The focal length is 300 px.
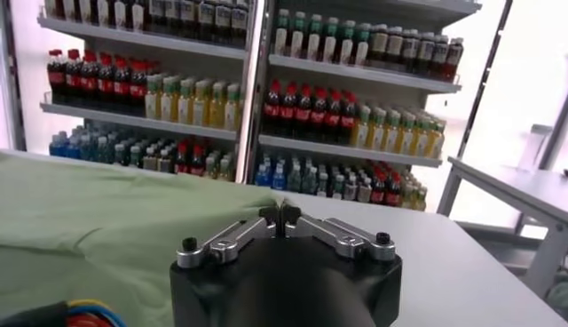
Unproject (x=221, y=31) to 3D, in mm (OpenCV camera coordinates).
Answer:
(-291, -597, 1293)

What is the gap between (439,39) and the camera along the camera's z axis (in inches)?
51.09

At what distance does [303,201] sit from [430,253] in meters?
0.23

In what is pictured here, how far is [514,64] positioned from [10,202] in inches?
95.70

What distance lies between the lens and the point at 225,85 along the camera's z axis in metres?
1.36

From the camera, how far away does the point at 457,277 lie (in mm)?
405

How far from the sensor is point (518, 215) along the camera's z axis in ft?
7.13

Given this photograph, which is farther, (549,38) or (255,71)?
(549,38)

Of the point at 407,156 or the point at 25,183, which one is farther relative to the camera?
the point at 407,156

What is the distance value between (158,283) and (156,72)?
139.5 cm

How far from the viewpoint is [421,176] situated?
6.103 ft

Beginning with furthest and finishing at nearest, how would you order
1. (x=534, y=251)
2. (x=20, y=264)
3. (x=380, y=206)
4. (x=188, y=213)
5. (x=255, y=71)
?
(x=534, y=251), (x=255, y=71), (x=380, y=206), (x=188, y=213), (x=20, y=264)

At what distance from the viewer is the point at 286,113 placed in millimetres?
1352

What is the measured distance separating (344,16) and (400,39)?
1.216ft

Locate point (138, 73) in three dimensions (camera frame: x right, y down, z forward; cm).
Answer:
(-67.1, -42.0, 131.4)

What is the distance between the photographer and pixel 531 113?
195.3 centimetres

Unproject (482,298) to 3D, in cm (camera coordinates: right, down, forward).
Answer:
(24.7, 16.5, 36.9)

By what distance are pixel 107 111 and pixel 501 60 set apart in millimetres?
2268

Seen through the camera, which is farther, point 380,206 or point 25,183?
point 380,206

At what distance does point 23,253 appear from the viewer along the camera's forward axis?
31.8 cm

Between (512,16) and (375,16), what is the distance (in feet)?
3.11

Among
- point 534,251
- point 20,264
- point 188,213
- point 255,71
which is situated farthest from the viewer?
point 534,251

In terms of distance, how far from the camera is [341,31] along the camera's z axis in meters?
1.29
